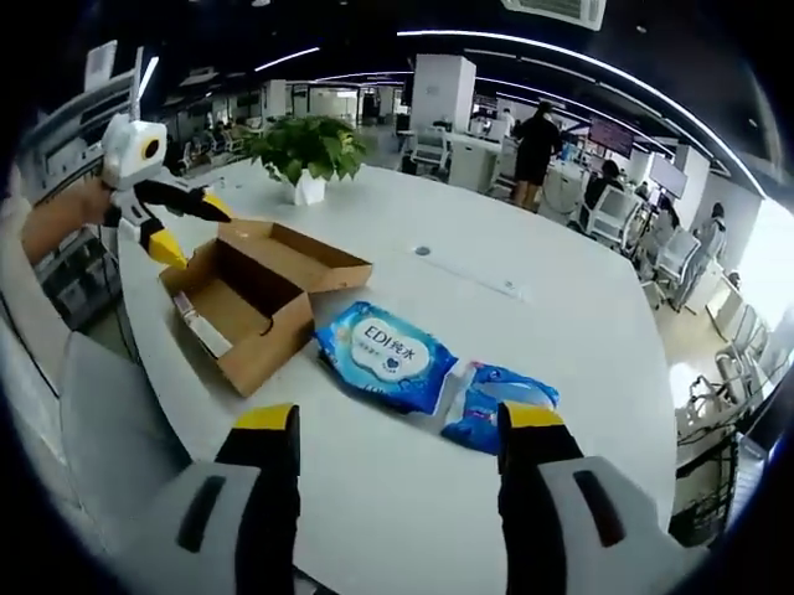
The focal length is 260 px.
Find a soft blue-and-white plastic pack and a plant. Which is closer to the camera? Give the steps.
Soft blue-and-white plastic pack: pixel (387, 358), depth ≈ 32.9 cm
Plant: pixel (320, 145), depth ≈ 64.6 cm
Comparison: 32.9 < 64.6
Answer: soft blue-and-white plastic pack
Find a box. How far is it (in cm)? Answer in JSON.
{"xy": [252, 278], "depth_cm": 41.1}
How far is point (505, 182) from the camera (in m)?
2.67
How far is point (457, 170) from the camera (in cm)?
288.5
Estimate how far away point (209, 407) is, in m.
0.27
